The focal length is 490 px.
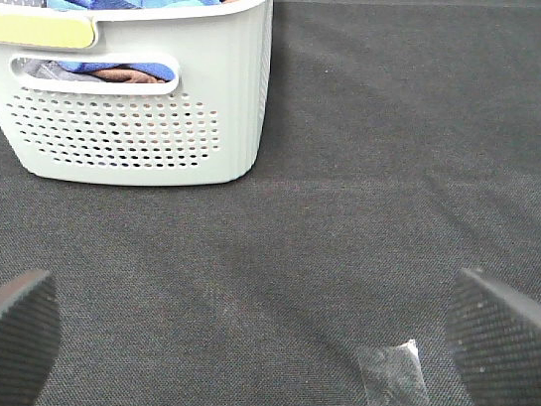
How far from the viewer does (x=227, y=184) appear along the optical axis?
466 mm

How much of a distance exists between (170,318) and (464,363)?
0.295 meters

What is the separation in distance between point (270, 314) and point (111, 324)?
121 millimetres

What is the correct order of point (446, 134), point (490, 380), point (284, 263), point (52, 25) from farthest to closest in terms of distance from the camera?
point (446, 134) > point (284, 263) > point (52, 25) > point (490, 380)

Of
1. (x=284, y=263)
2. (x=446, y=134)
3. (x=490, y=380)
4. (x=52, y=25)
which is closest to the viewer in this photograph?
(x=490, y=380)

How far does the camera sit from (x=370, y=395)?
35.1 cm

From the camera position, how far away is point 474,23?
2.125ft

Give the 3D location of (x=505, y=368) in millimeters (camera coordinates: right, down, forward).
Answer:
(47, 33, 103)

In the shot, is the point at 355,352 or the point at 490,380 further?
the point at 355,352

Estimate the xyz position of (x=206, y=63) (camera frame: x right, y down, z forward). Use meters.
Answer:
(-0.046, -0.101, 0.348)

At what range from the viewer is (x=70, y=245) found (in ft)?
1.375

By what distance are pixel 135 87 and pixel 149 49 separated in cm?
3.8

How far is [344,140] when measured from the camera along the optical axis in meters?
0.507

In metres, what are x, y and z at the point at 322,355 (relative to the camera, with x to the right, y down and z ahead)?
(0.037, 0.111, 0.367)

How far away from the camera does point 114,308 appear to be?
385 millimetres

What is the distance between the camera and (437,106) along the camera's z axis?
543mm

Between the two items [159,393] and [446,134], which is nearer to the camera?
[159,393]

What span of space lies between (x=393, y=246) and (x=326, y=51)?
0.289 metres

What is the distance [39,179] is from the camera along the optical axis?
18.23 inches

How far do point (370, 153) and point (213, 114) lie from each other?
0.183m

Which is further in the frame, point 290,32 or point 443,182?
point 290,32

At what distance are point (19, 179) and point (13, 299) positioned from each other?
41.2 centimetres

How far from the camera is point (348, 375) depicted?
359 millimetres
